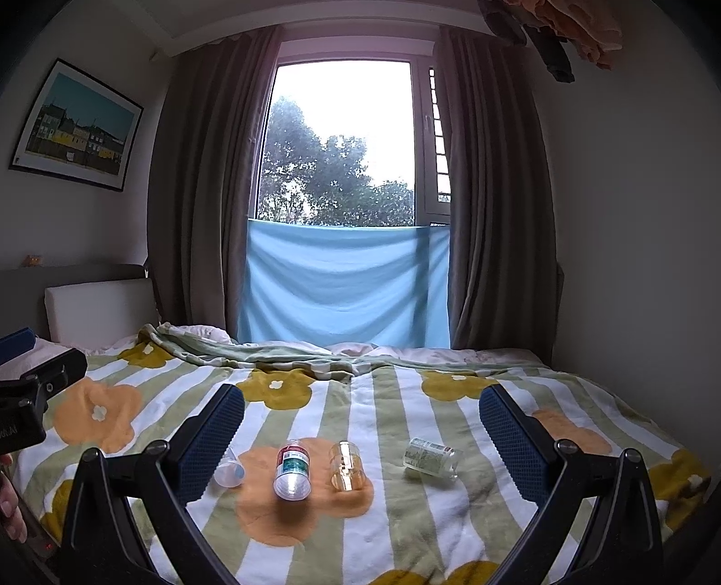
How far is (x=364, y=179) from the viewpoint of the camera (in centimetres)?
139.1

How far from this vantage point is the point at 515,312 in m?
1.221

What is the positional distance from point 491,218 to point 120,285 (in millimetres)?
1710

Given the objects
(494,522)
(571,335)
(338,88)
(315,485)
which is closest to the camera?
(494,522)

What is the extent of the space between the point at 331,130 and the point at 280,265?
79.7 centimetres

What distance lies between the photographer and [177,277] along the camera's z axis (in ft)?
3.945

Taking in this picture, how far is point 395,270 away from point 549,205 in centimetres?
87.5

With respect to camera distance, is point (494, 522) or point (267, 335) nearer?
point (494, 522)

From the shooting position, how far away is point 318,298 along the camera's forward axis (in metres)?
1.392

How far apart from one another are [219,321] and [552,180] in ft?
5.899

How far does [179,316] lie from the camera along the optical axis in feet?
4.009

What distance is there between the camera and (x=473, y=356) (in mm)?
1105

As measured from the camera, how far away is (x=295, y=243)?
137.5cm

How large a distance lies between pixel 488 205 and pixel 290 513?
130.0 centimetres

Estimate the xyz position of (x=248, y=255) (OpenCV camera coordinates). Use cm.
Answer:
(-57.9, -19.8, 136.5)

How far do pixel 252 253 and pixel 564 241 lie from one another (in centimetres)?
156.1

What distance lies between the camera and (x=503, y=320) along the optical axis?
1.218 m

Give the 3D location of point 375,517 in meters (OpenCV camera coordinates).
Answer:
(0.024, 0.351, 0.334)

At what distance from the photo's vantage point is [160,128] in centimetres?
109.0

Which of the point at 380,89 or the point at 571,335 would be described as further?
the point at 380,89

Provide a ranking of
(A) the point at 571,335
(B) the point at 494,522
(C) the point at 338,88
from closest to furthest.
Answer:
(B) the point at 494,522 < (A) the point at 571,335 < (C) the point at 338,88

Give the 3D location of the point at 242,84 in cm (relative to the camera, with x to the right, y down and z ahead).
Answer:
(-62.3, -112.1, 108.4)
